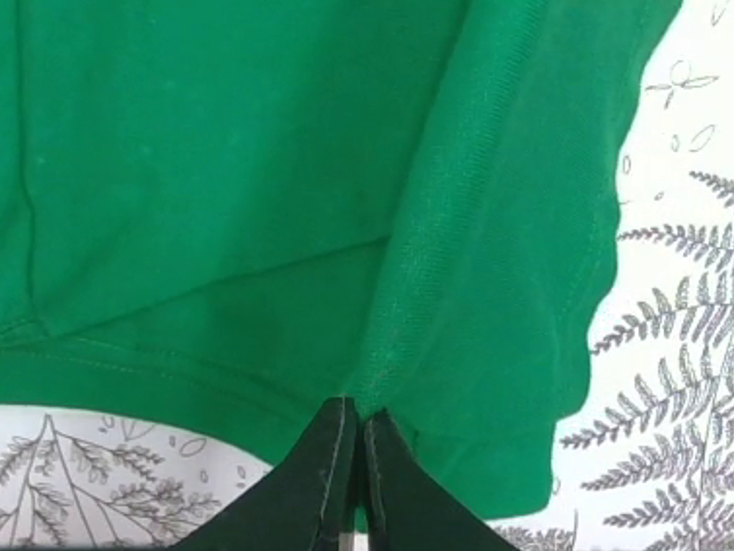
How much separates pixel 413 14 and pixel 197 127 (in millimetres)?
67

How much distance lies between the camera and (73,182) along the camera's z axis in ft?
0.708

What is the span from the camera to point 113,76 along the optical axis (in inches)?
8.24

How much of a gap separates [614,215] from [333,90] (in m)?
0.090

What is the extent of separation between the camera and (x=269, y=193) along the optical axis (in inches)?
8.70

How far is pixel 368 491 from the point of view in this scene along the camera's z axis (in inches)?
3.75

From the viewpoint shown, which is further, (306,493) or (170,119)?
(170,119)

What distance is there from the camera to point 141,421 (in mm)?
244

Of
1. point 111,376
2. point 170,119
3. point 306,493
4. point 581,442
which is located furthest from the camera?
point 581,442

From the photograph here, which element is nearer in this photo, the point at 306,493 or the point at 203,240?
the point at 306,493

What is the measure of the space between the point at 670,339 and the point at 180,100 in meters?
0.169

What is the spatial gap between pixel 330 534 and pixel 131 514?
193mm

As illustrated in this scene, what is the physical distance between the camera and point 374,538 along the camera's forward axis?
0.264ft

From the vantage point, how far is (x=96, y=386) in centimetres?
23.5

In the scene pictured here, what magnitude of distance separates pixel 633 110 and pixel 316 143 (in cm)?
9.3

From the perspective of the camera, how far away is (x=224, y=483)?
25.2cm

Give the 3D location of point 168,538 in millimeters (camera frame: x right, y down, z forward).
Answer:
(-68, 90, 257)

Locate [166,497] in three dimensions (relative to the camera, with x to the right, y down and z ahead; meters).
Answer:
(-0.068, 0.075, 0.252)

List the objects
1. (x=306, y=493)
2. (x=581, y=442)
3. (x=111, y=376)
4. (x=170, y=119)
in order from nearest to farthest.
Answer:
(x=306, y=493), (x=170, y=119), (x=111, y=376), (x=581, y=442)

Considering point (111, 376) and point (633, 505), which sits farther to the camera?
point (633, 505)

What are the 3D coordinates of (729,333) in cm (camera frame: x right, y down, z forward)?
(11.9, 1.9, 24.9)

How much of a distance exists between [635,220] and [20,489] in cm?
21.7

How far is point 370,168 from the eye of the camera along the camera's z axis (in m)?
0.219
